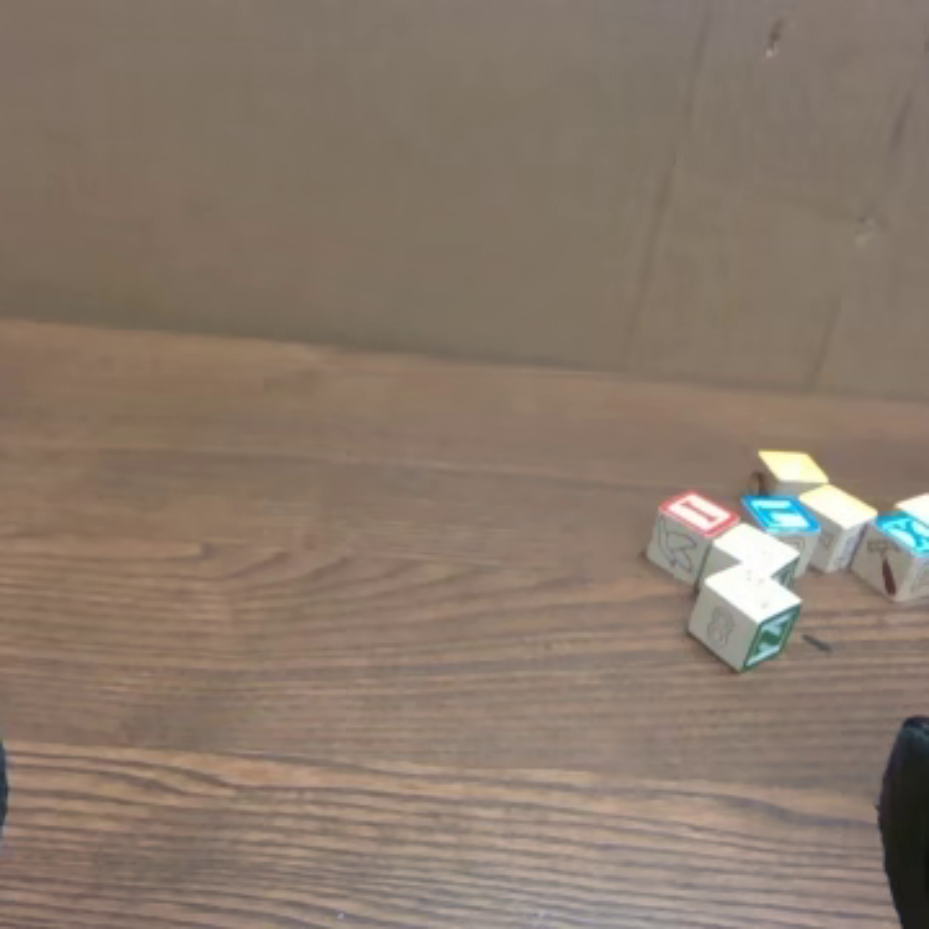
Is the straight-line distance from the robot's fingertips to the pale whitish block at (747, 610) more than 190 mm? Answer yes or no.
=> Yes.
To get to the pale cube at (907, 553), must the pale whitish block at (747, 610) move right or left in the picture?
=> Right.
